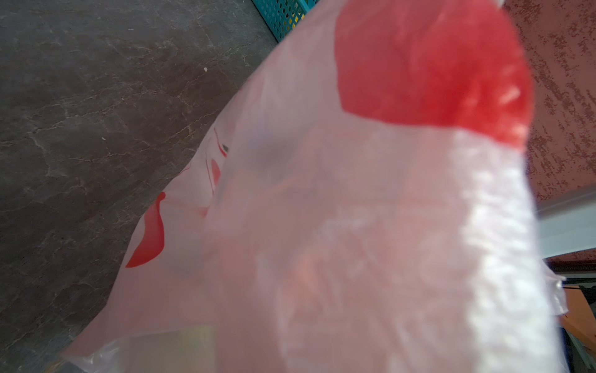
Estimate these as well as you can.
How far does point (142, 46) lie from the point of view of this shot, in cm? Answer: ~28.5 cm
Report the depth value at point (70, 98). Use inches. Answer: ~8.8 in
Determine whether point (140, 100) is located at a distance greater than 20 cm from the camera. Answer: yes
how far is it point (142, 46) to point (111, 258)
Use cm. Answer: ~25.8 cm
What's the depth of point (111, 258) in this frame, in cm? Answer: ~20.2 cm
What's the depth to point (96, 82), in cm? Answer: ~24.2 cm
